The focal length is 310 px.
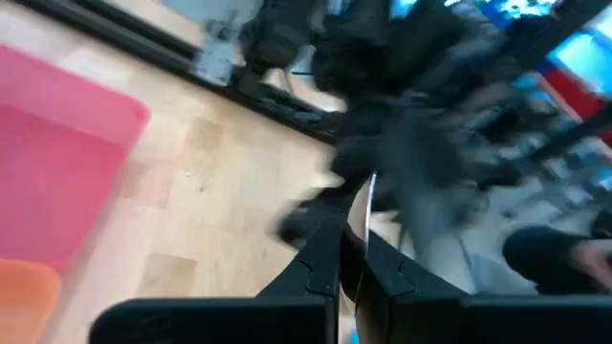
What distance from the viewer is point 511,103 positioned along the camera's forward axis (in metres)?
0.17

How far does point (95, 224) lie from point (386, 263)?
313 mm

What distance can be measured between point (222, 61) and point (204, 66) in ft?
0.12

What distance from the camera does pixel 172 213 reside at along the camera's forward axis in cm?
34.1

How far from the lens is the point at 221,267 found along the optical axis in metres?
0.34

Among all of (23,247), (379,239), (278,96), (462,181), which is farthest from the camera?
(278,96)

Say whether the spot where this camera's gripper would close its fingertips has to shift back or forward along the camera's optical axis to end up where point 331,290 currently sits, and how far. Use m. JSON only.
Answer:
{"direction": "back", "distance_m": 0.050}

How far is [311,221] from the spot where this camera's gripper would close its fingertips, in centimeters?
10.5

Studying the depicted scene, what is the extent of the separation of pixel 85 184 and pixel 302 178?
28.5cm

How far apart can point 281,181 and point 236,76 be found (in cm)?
19.0

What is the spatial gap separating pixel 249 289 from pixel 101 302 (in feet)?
0.45

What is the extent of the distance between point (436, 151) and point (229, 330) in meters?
0.15

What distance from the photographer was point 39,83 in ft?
0.99

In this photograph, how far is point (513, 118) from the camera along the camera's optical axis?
17.1 cm

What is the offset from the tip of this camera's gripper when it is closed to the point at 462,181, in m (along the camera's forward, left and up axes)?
(0.049, -0.069, 0.016)

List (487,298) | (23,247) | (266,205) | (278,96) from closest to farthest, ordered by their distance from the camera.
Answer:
(487,298) → (23,247) → (266,205) → (278,96)

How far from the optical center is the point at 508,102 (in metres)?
0.17

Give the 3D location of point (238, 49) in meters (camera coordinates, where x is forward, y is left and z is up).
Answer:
(0.535, 0.121, 0.219)

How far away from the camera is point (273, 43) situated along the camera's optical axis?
0.45 metres

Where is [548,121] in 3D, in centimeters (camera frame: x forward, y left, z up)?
(17.0, -13.3, 3.0)

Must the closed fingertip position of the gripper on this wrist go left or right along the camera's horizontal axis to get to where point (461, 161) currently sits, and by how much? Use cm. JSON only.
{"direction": "right", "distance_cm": 7.0}

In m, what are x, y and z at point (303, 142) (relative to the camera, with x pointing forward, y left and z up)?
(0.548, 0.009, 0.057)

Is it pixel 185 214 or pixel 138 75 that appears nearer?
pixel 185 214

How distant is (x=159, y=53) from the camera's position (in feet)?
1.47

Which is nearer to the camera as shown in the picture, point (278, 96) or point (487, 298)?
point (487, 298)

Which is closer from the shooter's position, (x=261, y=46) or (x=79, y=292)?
(x=79, y=292)

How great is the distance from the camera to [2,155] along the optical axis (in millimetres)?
280
